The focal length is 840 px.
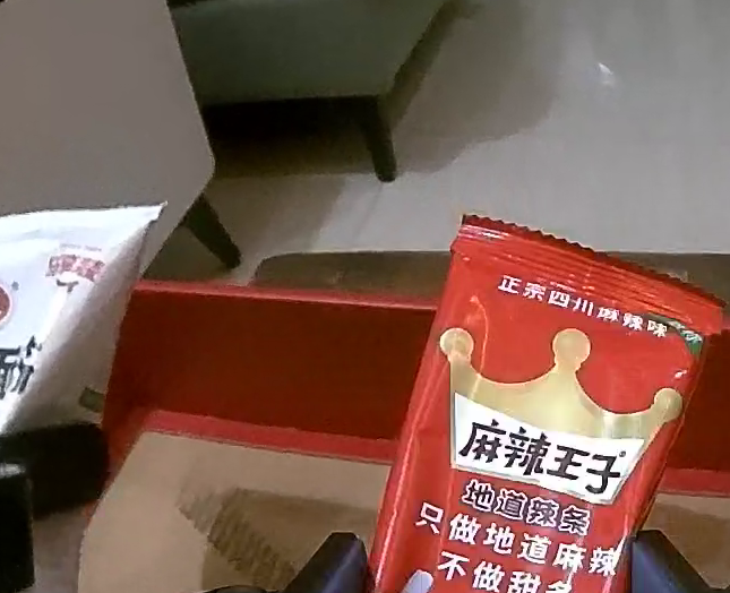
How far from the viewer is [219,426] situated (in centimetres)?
32.3

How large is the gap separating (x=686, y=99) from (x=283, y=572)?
0.928 metres

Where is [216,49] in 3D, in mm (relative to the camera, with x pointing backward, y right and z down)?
(-849, -159, -257)

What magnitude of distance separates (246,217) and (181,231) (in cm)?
10.1

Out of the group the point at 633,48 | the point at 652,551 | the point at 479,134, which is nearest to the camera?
the point at 652,551

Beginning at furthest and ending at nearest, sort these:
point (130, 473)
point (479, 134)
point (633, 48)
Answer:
point (633, 48) > point (479, 134) > point (130, 473)

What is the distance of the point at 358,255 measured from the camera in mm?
457

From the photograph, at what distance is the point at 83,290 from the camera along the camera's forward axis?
0.585ft

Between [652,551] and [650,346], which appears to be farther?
[650,346]

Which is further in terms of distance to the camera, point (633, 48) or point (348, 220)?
point (633, 48)

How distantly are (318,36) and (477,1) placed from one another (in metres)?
0.645

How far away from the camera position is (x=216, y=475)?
1.011 feet

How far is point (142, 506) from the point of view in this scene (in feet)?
0.997

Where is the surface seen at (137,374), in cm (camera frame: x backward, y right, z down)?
(-32.4, -9.0, 2.9)

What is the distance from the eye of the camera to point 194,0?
2.691 feet

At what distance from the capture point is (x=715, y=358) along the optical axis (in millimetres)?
233

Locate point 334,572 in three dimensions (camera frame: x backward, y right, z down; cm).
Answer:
(-11.7, -0.5, 3.9)

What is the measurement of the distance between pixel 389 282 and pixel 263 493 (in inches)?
6.34

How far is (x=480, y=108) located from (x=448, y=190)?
0.639 ft

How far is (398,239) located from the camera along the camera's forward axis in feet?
2.890

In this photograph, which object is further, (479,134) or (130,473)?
(479,134)

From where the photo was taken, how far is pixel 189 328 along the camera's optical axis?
297 mm
